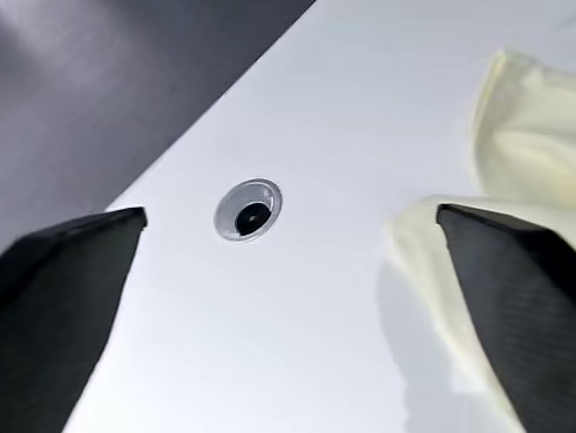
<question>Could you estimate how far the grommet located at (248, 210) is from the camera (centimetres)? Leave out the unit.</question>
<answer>29.8</answer>
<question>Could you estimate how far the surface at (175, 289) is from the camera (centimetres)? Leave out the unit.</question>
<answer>28.3</answer>
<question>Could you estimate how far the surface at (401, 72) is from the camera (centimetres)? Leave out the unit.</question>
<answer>31.4</answer>
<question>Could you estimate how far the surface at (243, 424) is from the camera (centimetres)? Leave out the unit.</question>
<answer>20.3</answer>
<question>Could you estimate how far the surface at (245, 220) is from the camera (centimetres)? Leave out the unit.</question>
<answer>29.3</answer>
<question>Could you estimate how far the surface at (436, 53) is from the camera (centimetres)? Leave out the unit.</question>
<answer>30.9</answer>
